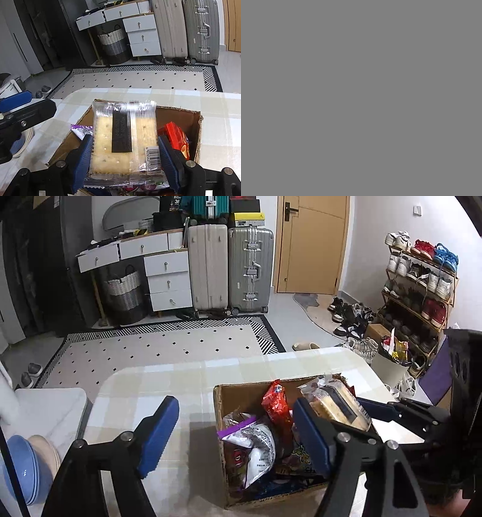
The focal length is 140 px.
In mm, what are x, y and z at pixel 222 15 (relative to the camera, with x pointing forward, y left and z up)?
(1137, -1303, 1097)

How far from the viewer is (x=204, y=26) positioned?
106.0cm

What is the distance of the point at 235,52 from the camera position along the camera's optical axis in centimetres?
135.8

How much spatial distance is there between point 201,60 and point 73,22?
1732 mm

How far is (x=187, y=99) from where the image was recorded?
0.331m

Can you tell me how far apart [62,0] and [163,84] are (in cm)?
169.8

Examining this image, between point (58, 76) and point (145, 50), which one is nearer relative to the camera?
point (145, 50)

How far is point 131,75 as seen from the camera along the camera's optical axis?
1.566 m

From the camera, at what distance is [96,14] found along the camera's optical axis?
1.432 meters

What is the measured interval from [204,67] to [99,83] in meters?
1.259

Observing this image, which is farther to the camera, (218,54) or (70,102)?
(218,54)

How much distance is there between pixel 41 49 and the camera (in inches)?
87.91

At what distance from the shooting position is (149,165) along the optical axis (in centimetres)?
10.1

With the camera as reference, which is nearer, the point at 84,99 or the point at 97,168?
the point at 97,168

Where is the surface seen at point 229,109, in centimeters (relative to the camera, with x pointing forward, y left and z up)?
(25.9, -27.2, -2.6)

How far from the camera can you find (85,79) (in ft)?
5.927

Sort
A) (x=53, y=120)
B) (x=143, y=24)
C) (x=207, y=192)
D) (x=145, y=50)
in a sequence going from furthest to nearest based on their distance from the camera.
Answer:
1. (x=145, y=50)
2. (x=143, y=24)
3. (x=53, y=120)
4. (x=207, y=192)

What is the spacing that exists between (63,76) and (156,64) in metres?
1.472

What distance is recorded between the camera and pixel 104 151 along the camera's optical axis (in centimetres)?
11.0

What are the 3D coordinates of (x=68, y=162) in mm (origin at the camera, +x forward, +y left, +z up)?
(79, 35, -43)

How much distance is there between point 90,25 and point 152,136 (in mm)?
1791

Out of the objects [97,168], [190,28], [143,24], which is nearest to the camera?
[97,168]

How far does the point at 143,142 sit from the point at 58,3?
2018 mm
